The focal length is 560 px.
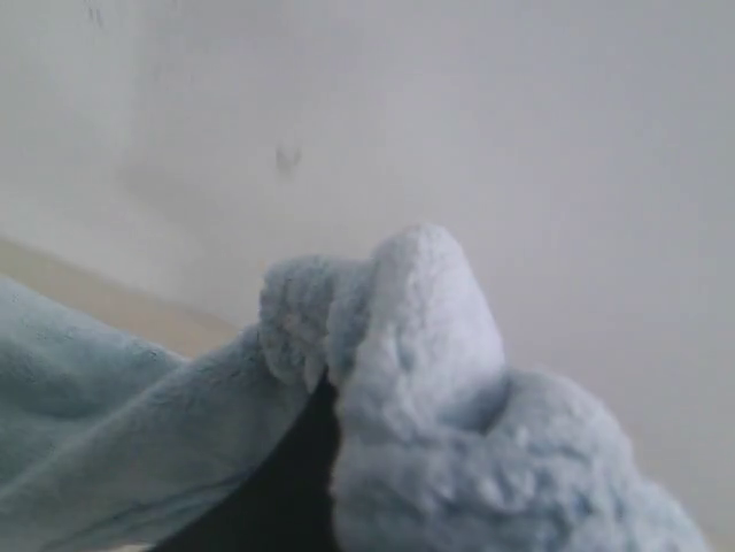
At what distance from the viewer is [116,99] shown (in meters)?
0.547

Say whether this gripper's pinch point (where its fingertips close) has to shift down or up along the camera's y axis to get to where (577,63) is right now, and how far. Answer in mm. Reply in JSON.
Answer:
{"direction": "up", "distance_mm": 163}

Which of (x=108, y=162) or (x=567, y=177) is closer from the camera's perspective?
(x=567, y=177)

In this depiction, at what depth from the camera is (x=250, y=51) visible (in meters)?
0.473

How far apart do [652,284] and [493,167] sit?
163 mm

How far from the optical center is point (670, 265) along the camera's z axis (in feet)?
1.489

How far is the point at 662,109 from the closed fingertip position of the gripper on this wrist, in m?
0.363

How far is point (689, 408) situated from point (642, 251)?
0.177m

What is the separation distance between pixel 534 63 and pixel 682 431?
0.379m

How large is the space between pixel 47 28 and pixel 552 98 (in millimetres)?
449

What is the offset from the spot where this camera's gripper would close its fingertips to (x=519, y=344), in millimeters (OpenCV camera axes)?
(150, 56, 431)

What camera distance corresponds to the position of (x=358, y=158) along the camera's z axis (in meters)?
0.498

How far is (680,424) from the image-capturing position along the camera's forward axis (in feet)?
1.766

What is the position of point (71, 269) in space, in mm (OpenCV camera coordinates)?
(-383, 21, 743)

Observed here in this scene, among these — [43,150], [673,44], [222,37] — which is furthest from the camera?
[43,150]

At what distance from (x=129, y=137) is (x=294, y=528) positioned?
0.578 m

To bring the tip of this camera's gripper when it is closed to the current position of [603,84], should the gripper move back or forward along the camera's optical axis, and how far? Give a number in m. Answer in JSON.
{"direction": "forward", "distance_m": 0.276}

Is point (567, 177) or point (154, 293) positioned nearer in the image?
point (567, 177)

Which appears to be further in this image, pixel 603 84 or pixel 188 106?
pixel 188 106

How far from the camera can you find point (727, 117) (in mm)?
381

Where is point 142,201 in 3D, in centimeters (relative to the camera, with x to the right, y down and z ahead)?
(-24.4, -5.6, 62.2)

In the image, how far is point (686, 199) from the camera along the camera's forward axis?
0.421 m

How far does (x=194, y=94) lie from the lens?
1.697 feet

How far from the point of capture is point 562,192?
1.481 feet

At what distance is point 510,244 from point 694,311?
0.510 feet

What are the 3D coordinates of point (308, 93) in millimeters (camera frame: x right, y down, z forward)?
(-49, -135, 479)

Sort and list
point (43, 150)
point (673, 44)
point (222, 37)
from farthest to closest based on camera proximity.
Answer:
1. point (43, 150)
2. point (222, 37)
3. point (673, 44)
